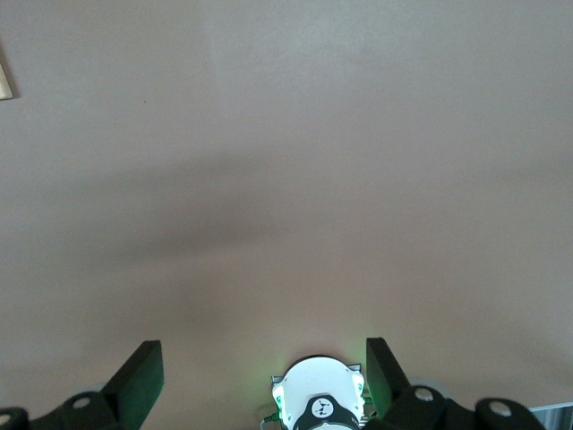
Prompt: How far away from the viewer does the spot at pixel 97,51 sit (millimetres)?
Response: ~489 mm

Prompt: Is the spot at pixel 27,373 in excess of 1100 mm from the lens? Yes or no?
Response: no

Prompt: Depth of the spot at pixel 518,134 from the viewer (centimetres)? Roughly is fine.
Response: ~57 cm

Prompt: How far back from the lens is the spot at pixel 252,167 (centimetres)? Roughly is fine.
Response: ~56 cm

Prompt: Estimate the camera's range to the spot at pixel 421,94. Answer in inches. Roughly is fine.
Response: ~21 in

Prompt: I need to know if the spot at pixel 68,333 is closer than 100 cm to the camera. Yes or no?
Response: yes

